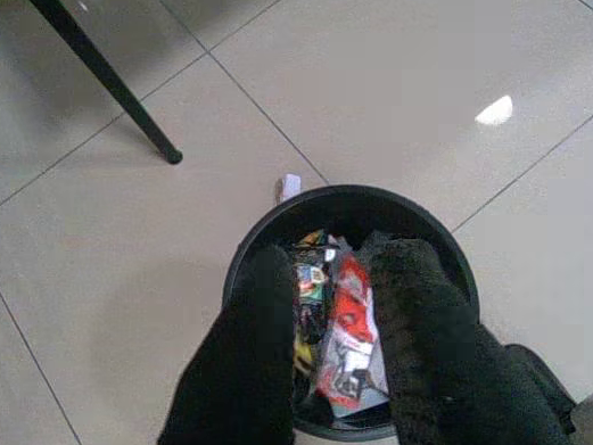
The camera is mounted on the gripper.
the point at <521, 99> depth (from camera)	74cm.
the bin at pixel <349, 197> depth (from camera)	49cm.
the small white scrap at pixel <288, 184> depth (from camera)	74cm.
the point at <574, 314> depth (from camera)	64cm.
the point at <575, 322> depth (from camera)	63cm.
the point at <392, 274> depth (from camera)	9cm.
